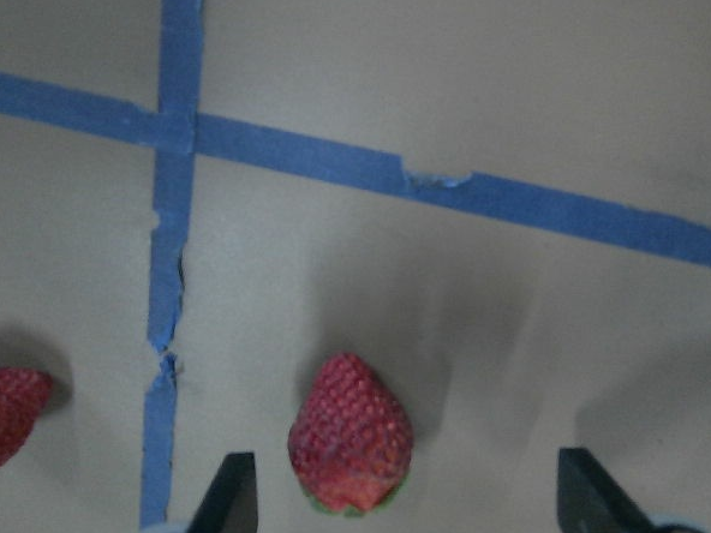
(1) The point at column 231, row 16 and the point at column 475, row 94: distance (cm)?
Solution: 5.6
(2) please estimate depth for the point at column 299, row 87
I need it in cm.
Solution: 12.6
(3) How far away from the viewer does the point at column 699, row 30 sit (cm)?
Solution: 11.0
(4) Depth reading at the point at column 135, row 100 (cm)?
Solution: 13.2
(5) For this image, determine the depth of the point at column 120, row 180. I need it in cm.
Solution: 14.0
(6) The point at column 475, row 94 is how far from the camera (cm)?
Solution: 12.1
